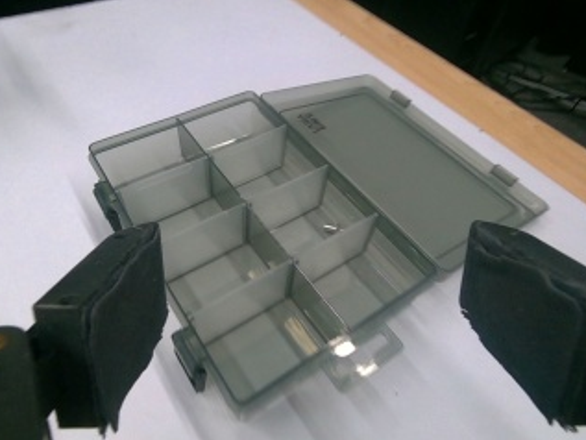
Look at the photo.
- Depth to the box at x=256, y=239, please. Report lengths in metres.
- 0.253 m
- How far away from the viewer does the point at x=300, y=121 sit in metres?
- 0.329 m
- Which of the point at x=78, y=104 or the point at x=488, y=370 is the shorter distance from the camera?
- the point at x=488, y=370
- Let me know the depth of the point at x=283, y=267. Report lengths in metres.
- 0.216 m
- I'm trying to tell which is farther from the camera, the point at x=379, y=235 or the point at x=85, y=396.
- the point at x=379, y=235
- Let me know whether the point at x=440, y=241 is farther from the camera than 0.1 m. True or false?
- true
